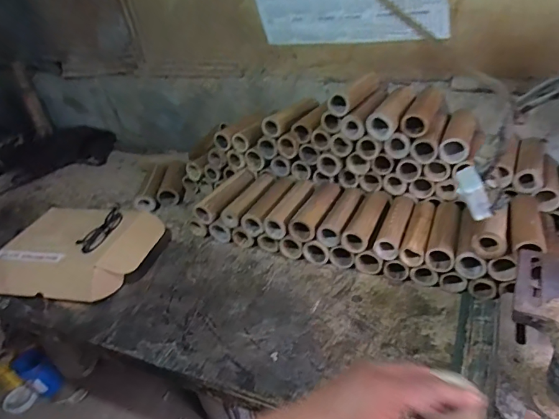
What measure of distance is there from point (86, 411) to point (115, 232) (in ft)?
2.333

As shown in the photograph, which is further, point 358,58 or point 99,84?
point 99,84

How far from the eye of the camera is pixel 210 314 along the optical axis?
0.816 metres

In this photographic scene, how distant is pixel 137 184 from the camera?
1297 millimetres

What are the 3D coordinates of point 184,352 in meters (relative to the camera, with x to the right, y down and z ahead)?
(-0.165, 0.252, 0.752)

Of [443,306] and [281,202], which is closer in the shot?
[443,306]

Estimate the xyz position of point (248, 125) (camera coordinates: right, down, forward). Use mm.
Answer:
(-82, -229, 1149)

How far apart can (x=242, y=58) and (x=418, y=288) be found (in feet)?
2.666

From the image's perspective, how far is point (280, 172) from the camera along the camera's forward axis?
1.064m

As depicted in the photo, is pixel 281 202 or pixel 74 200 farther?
pixel 74 200

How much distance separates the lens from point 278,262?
3.019ft

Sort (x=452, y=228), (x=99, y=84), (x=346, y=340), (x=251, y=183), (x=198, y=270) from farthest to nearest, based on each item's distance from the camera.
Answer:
(x=99, y=84), (x=251, y=183), (x=198, y=270), (x=452, y=228), (x=346, y=340)

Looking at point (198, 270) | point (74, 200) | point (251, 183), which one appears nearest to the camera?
point (198, 270)

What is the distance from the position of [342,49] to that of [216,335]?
689 mm

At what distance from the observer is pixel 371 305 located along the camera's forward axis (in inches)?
30.50

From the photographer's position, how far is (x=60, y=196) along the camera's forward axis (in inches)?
50.55

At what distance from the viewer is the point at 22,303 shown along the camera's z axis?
923mm

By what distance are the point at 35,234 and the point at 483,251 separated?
956mm

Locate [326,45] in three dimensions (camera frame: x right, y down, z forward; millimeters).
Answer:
(115, -399, 1014)

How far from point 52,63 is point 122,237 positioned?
34.52 inches

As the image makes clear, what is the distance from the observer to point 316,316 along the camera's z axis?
770 mm

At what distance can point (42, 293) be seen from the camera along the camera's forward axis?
2.981ft

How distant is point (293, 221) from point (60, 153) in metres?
0.949
